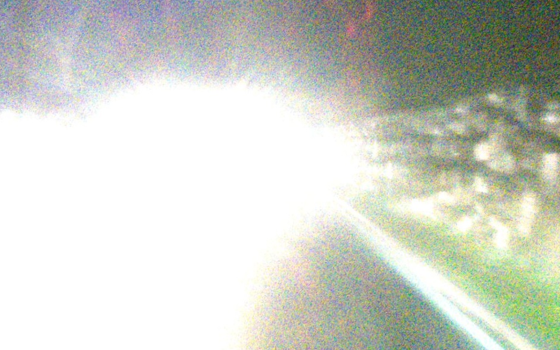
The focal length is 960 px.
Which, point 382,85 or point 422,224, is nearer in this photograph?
point 422,224

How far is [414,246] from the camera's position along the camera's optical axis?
14.5 metres

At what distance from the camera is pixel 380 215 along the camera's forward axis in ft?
66.3

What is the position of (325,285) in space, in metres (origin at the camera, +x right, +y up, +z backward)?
(0.52, -1.19, -10.95)

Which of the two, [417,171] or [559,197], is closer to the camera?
[559,197]

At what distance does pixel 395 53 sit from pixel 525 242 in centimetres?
3952

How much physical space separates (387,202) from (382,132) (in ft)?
16.6

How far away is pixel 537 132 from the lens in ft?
38.7

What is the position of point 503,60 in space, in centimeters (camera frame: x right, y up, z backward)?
(705, 344, -3012)

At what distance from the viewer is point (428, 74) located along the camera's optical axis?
45.9m

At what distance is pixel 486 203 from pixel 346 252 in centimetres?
224

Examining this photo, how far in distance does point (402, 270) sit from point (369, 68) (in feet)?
133

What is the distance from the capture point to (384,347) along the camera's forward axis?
24.8 ft

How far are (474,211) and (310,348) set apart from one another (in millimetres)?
7591

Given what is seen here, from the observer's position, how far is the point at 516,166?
12260 mm

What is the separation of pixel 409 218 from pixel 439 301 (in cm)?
860

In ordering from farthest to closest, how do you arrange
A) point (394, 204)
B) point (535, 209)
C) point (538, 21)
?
point (538, 21) > point (394, 204) > point (535, 209)

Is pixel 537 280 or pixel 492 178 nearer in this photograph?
pixel 537 280

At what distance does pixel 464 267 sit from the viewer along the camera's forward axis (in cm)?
1129

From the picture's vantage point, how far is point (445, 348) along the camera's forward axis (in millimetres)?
7626

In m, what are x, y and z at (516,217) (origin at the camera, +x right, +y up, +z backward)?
(2.99, -0.52, -12.15)

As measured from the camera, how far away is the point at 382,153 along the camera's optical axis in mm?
27926

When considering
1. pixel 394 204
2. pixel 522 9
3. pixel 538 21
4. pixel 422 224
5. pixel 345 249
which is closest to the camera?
pixel 345 249
